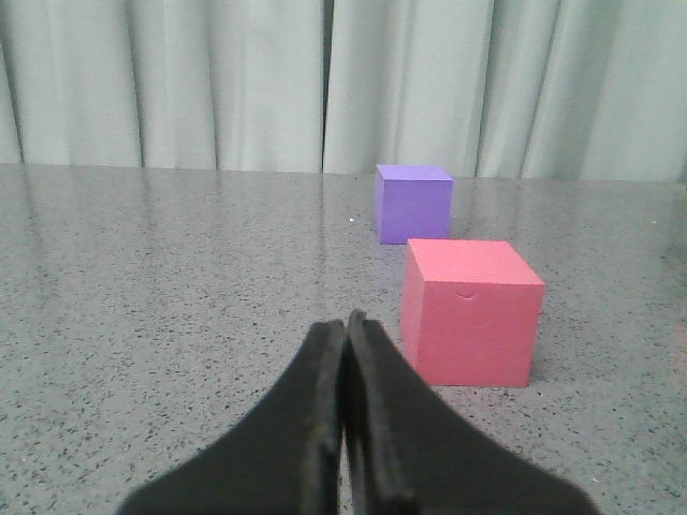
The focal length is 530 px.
Q1. If you pull the pink cube at (473, 294) toward the centre of the photo, on which side of it are you, left or right?
A1. left

Q2. Which half of the picture would contain the pink cube at (473, 294), right or left, after a flip that keeps the left and right edges where they are?
A2. right

